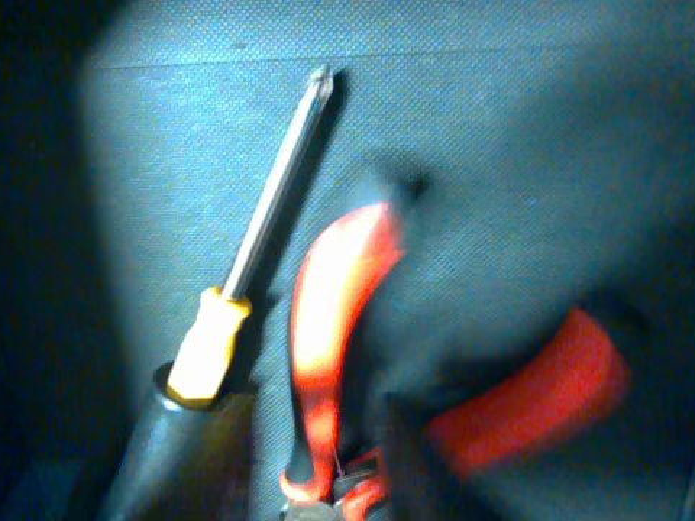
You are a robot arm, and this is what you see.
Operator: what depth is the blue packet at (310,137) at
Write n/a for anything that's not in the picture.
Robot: n/a
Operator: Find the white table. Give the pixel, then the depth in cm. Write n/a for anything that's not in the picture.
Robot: n/a
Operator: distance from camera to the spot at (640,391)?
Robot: 12.0 cm
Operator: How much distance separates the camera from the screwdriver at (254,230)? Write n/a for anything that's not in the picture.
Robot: 10.0 cm
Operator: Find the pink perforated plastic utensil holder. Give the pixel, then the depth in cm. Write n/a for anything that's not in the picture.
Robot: n/a
